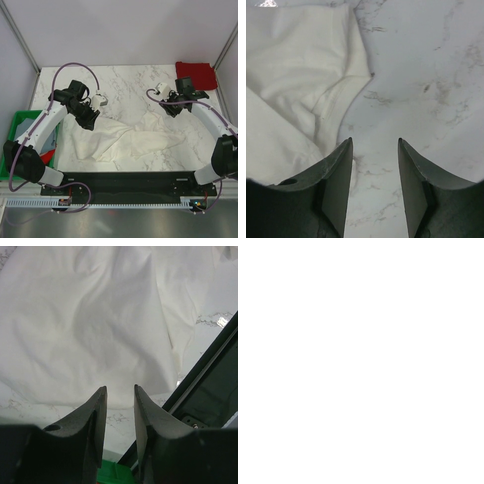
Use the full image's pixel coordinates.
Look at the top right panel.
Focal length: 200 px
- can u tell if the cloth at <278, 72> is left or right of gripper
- The cloth at <278, 72>? left.
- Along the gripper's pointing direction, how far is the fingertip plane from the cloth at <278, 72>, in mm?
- Estimated 113 millimetres.
